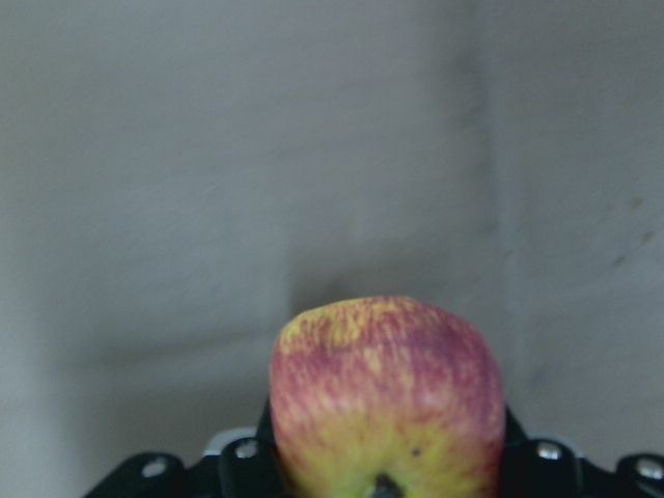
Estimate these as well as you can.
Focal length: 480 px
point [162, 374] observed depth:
18.6 centimetres.
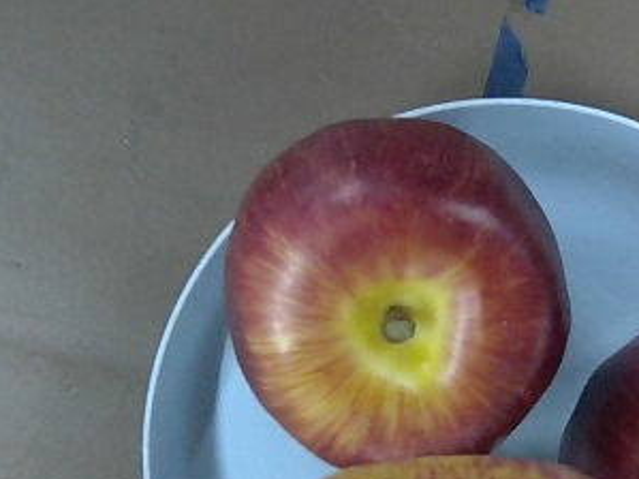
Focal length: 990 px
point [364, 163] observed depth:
19.8 centimetres.
